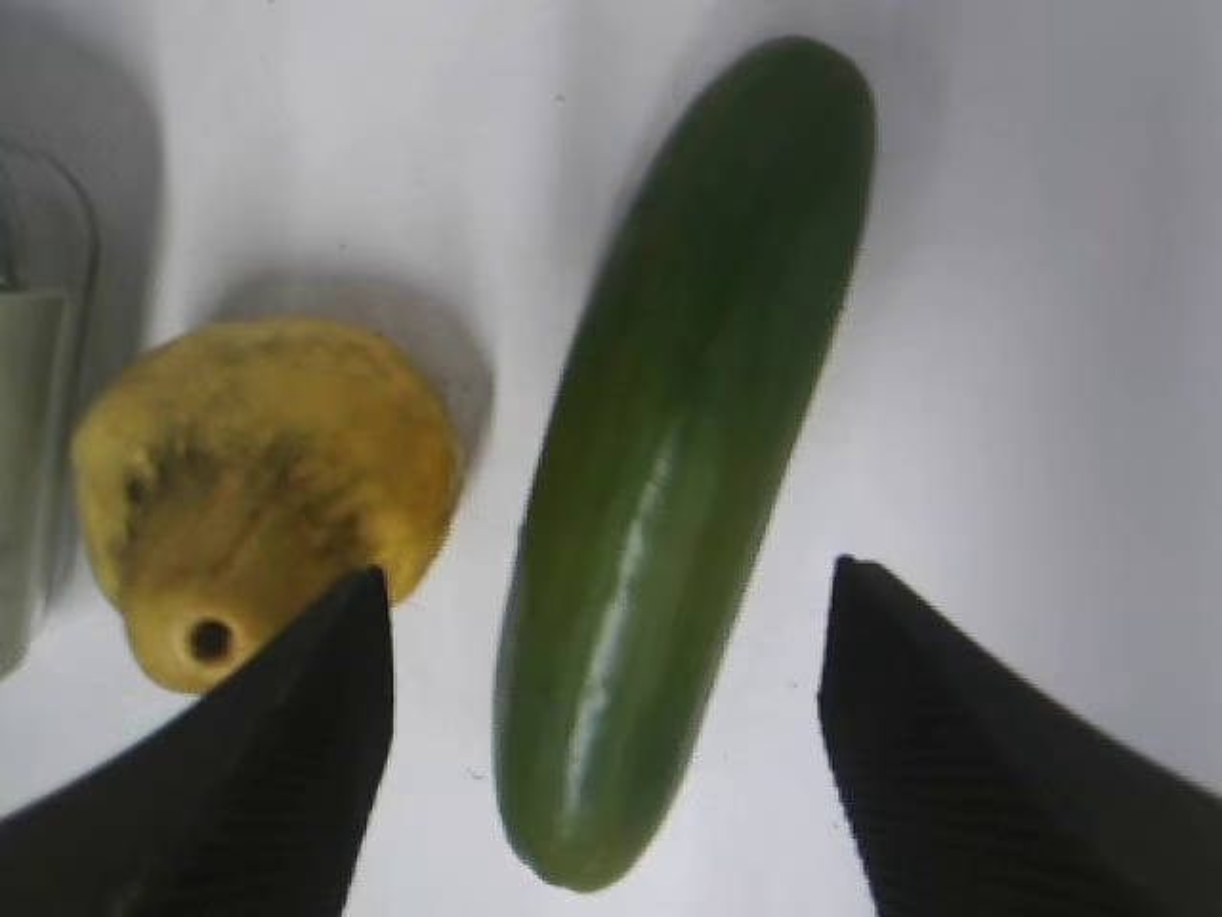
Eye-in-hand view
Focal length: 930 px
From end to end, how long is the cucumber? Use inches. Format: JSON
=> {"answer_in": 6.9}
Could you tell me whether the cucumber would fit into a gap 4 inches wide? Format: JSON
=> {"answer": true}
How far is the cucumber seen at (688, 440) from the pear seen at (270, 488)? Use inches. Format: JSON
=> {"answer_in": 2.9}
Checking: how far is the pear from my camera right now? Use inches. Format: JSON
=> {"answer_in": 6.3}
